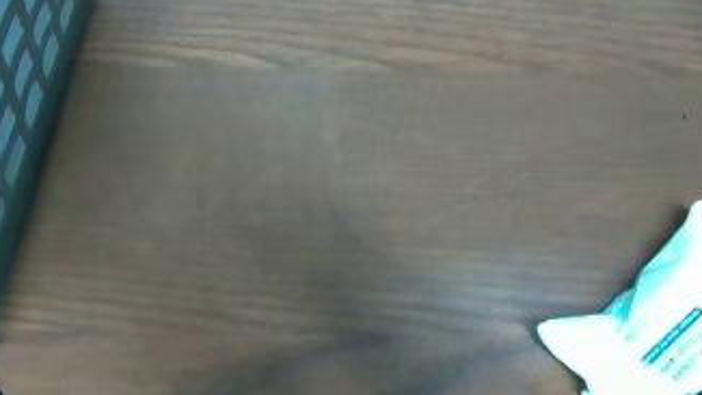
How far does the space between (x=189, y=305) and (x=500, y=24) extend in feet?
0.92

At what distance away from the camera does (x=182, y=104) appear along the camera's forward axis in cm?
42.8

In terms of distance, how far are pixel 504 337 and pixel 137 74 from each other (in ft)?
0.89

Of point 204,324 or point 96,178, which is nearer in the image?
point 204,324

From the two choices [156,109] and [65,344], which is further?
[156,109]

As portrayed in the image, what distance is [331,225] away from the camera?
15.13 inches

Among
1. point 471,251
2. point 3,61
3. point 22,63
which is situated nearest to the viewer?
point 3,61

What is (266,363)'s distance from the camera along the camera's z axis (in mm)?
341

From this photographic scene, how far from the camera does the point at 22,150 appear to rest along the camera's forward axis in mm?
351

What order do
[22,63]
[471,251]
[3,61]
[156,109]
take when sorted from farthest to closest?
1. [156,109]
2. [471,251]
3. [22,63]
4. [3,61]

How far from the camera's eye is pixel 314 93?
0.44 meters

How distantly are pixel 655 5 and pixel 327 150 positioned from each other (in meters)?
0.27

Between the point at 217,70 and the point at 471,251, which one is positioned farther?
the point at 217,70

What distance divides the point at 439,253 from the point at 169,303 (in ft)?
0.47

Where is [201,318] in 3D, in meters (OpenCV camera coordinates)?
(-0.075, 0.060, 0.352)

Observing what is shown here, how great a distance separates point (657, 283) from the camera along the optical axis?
34.2 centimetres

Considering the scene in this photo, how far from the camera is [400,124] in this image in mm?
426

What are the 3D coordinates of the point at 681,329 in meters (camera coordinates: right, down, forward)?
(0.155, 0.062, 0.331)

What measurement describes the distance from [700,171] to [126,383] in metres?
0.34

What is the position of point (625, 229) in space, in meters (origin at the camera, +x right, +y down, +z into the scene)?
(0.151, 0.018, 0.390)

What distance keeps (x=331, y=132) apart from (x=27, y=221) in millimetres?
177

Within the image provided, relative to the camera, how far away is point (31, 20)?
1.129 ft

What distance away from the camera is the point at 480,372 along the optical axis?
0.34 meters
